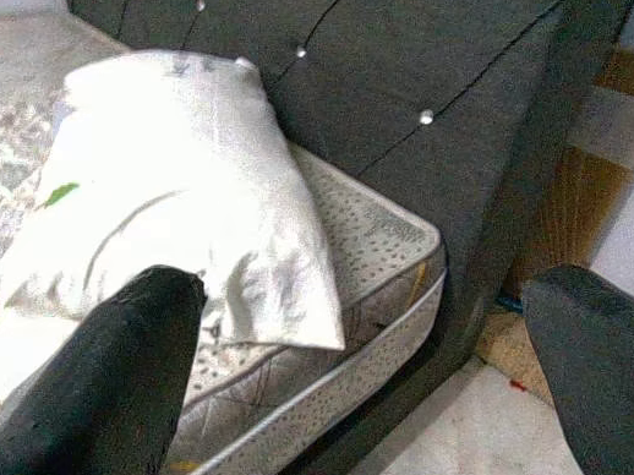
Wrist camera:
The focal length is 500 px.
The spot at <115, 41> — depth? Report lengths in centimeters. 123 cm, roughly.
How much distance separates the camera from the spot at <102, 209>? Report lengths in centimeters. 49 cm from the camera.
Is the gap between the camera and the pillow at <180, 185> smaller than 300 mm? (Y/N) N
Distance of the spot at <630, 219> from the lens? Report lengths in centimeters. About 90 cm.
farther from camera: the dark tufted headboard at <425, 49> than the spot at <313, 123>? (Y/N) N
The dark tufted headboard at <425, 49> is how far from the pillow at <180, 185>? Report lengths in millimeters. They're about 354 mm apart.
